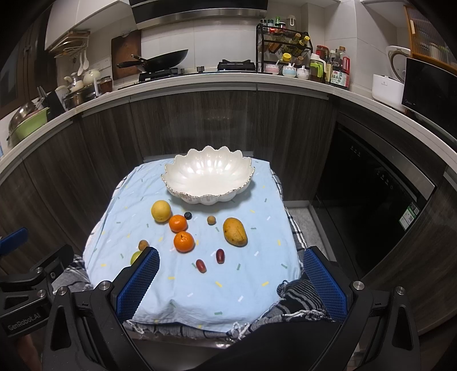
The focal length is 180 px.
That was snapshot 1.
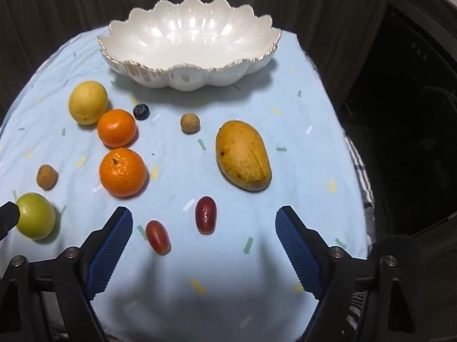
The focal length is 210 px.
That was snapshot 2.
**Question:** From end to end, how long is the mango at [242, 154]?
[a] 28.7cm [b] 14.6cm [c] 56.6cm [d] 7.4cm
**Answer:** d

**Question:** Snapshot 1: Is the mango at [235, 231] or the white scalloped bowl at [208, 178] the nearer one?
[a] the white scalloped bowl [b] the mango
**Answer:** b

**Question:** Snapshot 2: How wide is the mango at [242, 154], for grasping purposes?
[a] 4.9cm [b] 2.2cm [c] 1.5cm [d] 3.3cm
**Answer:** a

